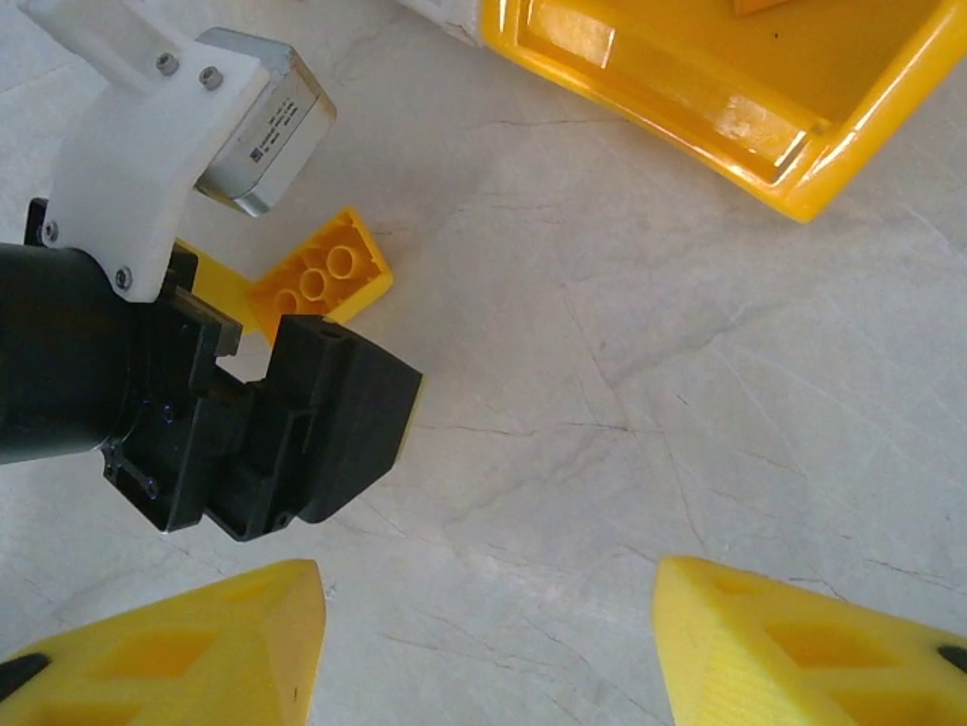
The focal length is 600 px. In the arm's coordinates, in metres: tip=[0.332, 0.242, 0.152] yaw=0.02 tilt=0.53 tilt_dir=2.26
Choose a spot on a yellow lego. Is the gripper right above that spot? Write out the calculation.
Yellow lego: pixel (337, 273)
Spot straight below the gripper: (610, 441)
Error right in the image ≈ -0.105 m
Error up in the image ≈ 0.066 m
Image right, in the arm's axes = (cos(yaw), sin(yaw)) = (cos(0.02), sin(0.02)) = (1.000, 0.020)
Image up, in the arm's axes = (-sin(yaw), cos(yaw)) = (-0.020, 1.000)
Move = error right × image right + error up × image up = -0.105 × (1.000, 0.020) + 0.066 × (-0.020, 1.000) = (-0.106, 0.064) m
Goal = tip + move = (0.332, 0.242) + (-0.106, 0.064) = (0.226, 0.306) m
Distance to move = √((-0.106)² + 0.064²) = 0.124 m
Lined up (within 0.02 m)? 0.124 ≥ 0.02, so no
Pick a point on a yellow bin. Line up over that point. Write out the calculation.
Yellow bin: pixel (750, 83)
Spot straight below the gripper: (610, 441)
Error right in the image ≈ 0.044 m
Error up in the image ≈ 0.106 m
Image right, in the arm's axes = (cos(yaw), sin(yaw)) = (cos(0.02), sin(0.02)) = (1.000, 0.020)
Image up, in the arm's axes = (-sin(yaw), cos(yaw)) = (-0.020, 1.000)
Move = error right × image right + error up × image up = 0.044 × (1.000, 0.020) + 0.106 × (-0.020, 1.000) = (0.042, 0.107) m
Goal = tip + move = (0.332, 0.242) + (0.042, 0.107) = (0.374, 0.349) m
Distance to move = √(0.042² + 0.107²) = 0.115 m
Lined up before the move (within 0.02 m)? 0.115 ≥ 0.02, so no
